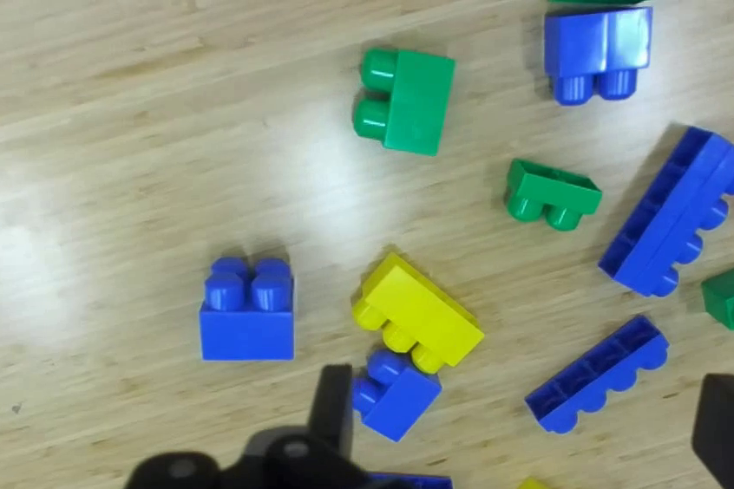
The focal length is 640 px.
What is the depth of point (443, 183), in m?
0.48
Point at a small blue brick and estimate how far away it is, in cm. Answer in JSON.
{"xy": [397, 400], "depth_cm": 52.1}
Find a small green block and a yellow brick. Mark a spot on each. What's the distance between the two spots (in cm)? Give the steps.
Small green block: at (553, 192), depth ≈ 46.0 cm
Yellow brick: at (419, 313), depth ≈ 48.9 cm
Offset in the image plane ≈ 13.0 cm
Depth offset = 48.9 − 46.0 = 2.9 cm
Straight-line distance = √(offset in the image plane² + depth offset²) = √(13.0² + 2.9²) = 13.3 cm
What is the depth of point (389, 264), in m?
0.48
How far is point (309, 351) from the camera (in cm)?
52.5
